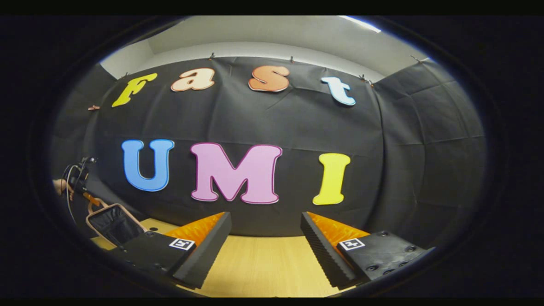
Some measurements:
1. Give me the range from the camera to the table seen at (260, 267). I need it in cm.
37.8
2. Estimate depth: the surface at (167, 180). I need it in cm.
48.0
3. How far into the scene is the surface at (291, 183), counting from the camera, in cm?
57.3
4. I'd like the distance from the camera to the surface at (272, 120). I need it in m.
0.559
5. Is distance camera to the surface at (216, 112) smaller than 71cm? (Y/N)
Y
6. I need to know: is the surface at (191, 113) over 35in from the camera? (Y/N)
N
